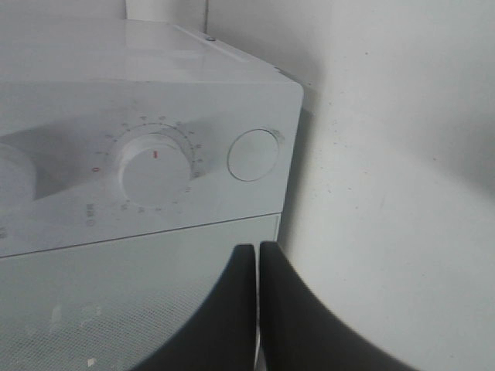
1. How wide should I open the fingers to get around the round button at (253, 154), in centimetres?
About 3.5cm
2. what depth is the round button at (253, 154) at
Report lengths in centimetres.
About 23.9cm
